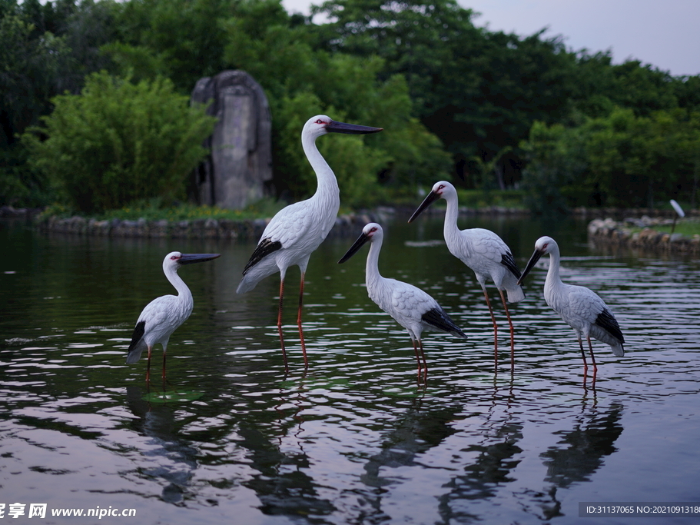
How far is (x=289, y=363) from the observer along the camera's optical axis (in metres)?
8.09

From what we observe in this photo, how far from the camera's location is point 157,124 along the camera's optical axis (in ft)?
98.1

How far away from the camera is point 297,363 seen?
813 centimetres

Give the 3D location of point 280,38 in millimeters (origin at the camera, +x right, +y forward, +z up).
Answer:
(-3270, 37205, 10501)

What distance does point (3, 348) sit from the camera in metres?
8.73

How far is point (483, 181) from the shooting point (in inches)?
2240

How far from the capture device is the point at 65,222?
30762mm

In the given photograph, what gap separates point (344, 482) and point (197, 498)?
2.88 ft

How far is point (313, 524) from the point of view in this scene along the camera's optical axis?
424 cm

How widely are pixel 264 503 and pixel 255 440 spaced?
111cm

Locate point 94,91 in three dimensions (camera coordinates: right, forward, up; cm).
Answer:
(-966, 3027, 649)

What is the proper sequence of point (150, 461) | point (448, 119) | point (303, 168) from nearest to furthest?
point (150, 461) → point (303, 168) → point (448, 119)

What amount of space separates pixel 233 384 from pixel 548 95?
59.1m

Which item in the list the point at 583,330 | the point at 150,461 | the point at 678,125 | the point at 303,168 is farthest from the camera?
the point at 678,125

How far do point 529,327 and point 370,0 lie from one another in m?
54.2

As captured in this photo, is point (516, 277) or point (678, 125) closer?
point (516, 277)

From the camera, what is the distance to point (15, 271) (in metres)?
16.4

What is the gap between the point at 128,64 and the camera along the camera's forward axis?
115ft

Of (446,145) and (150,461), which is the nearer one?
(150,461)

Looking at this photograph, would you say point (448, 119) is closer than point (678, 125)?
No

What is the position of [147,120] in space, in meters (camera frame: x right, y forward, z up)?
(-7.47, 29.39, 5.24)

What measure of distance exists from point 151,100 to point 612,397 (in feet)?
85.4

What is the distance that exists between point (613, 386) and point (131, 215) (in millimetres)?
24661
